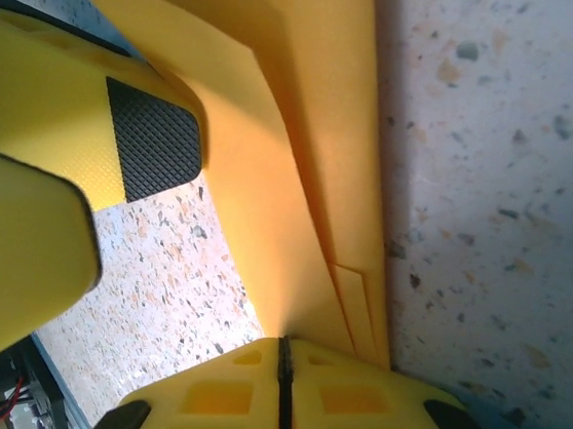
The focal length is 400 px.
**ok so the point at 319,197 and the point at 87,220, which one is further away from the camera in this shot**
point at 319,197

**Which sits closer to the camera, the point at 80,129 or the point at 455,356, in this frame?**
point at 455,356

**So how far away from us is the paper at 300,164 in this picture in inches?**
2.8

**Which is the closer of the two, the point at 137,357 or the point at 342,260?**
point at 342,260

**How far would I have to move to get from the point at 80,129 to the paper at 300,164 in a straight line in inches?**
2.0

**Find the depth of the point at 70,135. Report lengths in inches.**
3.4

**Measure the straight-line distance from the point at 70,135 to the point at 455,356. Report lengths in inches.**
3.5

